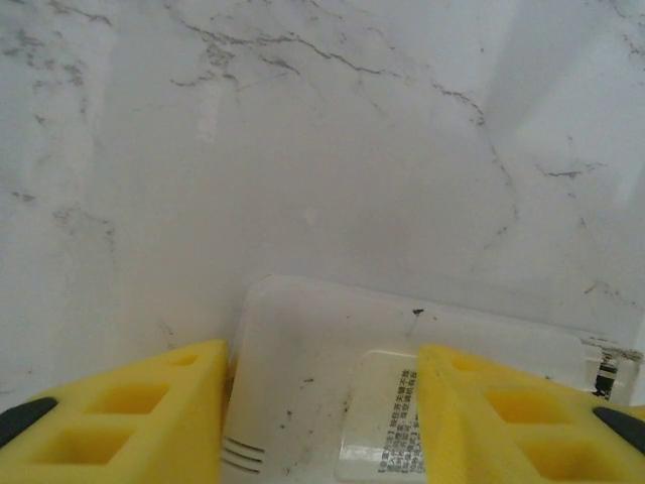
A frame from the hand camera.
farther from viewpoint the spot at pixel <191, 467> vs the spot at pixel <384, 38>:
the spot at pixel <384, 38>
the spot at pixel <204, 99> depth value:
0.087 metres
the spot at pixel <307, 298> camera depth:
0.086 metres
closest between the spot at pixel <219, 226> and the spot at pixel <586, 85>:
the spot at pixel <219, 226>
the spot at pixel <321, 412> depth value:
0.085 metres
